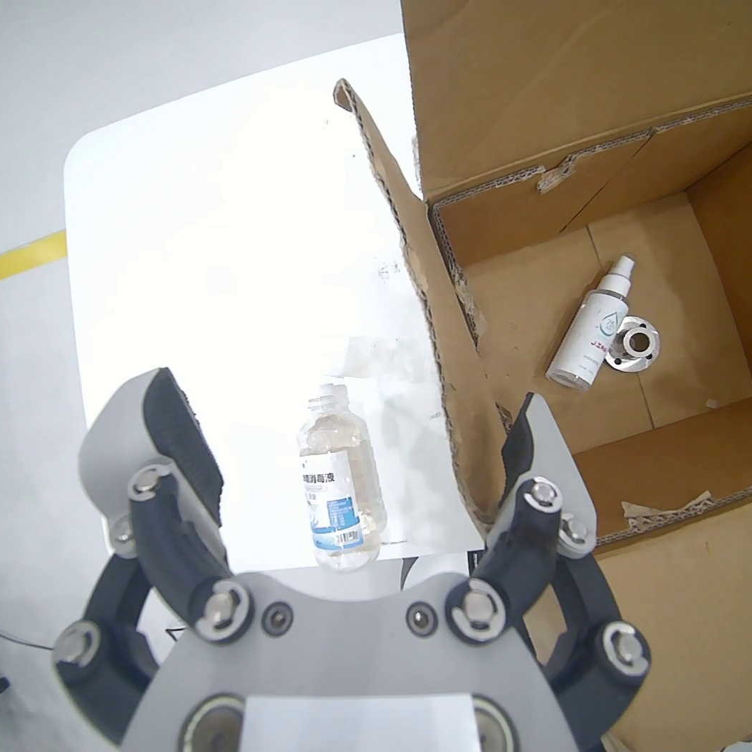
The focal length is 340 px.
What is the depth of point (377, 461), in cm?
37.6
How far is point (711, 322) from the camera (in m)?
0.32
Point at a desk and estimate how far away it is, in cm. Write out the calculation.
Location: (196, 248)
Edges: (222, 86), (296, 566)
Span in the image = sqrt((296 - 222)^2 + (566 - 86)^2) = 486 px
True span ≈ 58.6 cm
Depth = focal length * true span / span in the image = 340 * 58.6 / 486 = 41.0 cm
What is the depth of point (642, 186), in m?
0.28
